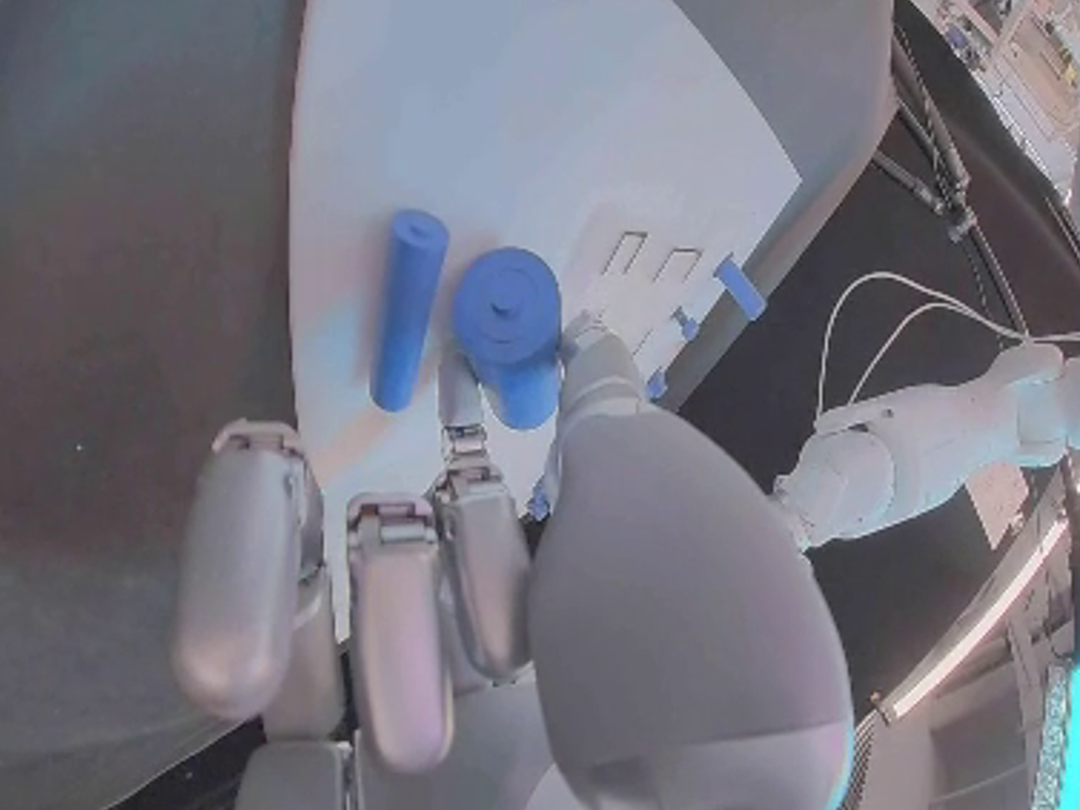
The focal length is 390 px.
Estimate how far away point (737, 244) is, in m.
0.269
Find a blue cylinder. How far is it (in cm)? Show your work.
Location: (405, 301)
Edges: (396, 411), (422, 213)
Size in the image = sqrt((422 - 396)^2 + (411 - 213)^2) = 200 px
True size: about 4.9 cm
Distance from the camera = focal length * true size / size in the image = 390 * 4.9 / 200 = 9.6 cm
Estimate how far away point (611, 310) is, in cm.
19.3
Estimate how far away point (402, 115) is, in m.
0.067
